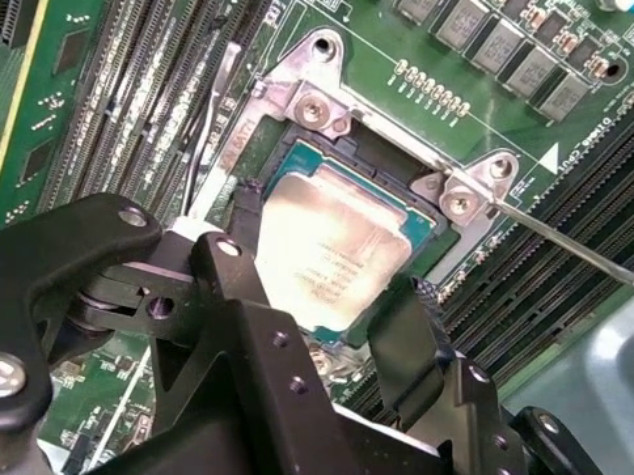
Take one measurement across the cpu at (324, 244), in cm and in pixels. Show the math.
Actual size ≈ 4.2 cm
Endpoints: (263, 206), (386, 283)
Size in pixels = sqrt((386 - 263)^2 + (283 - 206)^2) = 145 px
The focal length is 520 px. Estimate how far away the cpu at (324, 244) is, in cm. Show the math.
Distance = focal length * actual size / size in pixels = 520 * 4.2 / 145 = 15.1 cm
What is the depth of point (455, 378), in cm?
10.9
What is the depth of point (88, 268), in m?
0.090
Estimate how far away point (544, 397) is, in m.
0.172
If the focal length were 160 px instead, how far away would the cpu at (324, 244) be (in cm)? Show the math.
Distance = focal length * actual size / size in pixels = 160 * 4.2 / 145 = 4.6 cm
